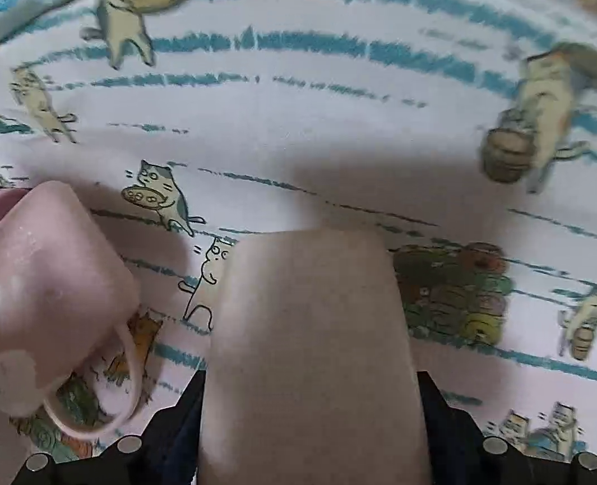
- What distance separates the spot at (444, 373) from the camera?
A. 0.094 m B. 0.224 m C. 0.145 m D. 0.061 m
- C
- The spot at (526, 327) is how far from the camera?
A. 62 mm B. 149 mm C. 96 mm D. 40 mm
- B
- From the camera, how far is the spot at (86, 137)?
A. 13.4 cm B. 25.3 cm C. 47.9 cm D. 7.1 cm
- A
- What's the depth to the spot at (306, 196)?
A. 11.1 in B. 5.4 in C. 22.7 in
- B
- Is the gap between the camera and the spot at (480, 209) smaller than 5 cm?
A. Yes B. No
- B
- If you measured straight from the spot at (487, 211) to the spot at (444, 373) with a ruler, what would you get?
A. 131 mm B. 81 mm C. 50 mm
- B
